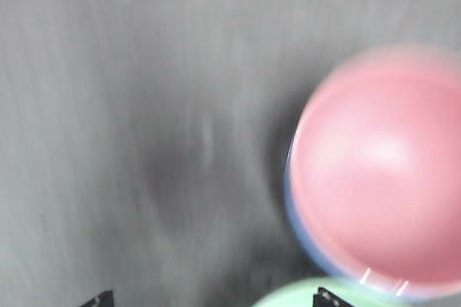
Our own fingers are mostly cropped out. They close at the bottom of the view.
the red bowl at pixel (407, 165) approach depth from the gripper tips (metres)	0.238
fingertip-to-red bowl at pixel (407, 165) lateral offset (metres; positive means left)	-0.152
